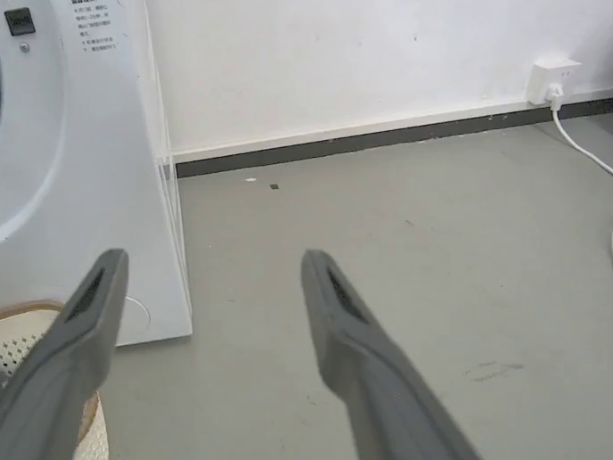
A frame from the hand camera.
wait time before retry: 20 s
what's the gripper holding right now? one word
Nothing
Guess how far the spot at pixel 97,439 is from the lens. A rough figure will do.
0.44 meters
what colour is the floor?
The floor is grey.
In terms of distance to the camera, which is greater: the washing machine @ 65,144 or the spot at pixel 240,119?
The spot at pixel 240,119
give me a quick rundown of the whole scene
Two gripper fingers reach in from the bottom over a mostly bare floor, with a white wall and a dark baseboard strip behind. A white appliance that looks like a washing machine stands on the left, with part of a light-coloured basket in front of it. On the right, a white plug and cord are connected to an outlet on the wall.
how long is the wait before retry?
20 s
